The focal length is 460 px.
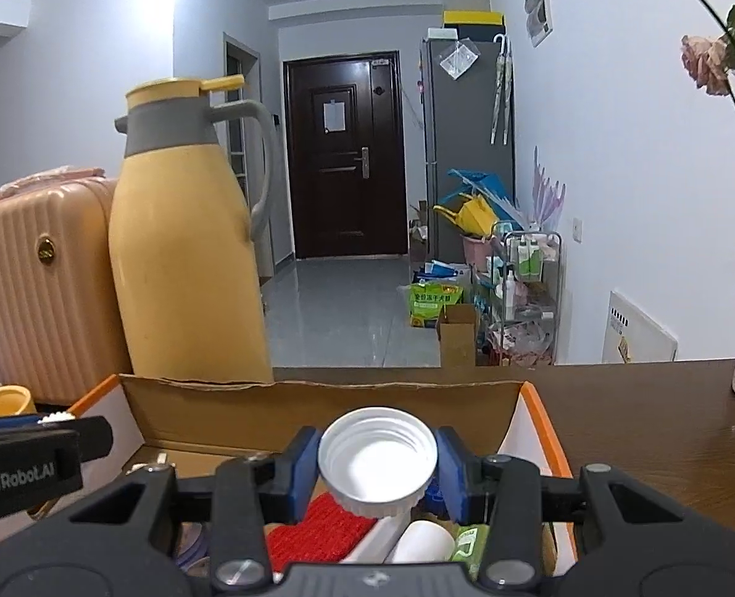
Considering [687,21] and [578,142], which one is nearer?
[687,21]

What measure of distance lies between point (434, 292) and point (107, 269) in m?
2.351

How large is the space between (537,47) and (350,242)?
299.5 cm

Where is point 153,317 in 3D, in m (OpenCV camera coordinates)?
(-0.185, 0.014, 0.369)

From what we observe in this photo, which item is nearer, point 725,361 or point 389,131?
point 725,361

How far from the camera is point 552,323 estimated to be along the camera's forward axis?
1.906 metres

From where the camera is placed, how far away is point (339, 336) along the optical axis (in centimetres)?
278.7

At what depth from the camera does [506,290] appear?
190.6cm

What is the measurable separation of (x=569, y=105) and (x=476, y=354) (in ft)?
3.853

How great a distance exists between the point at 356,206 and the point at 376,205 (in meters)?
0.198

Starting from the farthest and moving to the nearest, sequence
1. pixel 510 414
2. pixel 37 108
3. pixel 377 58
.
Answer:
pixel 377 58
pixel 37 108
pixel 510 414

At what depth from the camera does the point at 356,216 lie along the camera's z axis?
455.7 cm

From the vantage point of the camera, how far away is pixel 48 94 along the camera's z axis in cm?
236.8

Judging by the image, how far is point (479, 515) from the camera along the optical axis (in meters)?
0.091

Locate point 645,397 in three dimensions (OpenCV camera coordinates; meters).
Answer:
(0.276, 0.094, 0.388)

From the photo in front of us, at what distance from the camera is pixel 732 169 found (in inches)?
25.49

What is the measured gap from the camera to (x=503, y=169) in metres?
2.725

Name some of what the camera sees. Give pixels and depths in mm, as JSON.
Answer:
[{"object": "white screw lid", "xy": [377, 459], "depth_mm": 135}, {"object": "white tube", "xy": [423, 542], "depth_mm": 205}, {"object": "green packet", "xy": [469, 548], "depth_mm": 208}, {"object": "red brush", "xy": [315, 533], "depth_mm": 195}, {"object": "brown table", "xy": [685, 440], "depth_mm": 311}, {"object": "box", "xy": [315, 409], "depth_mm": 325}]
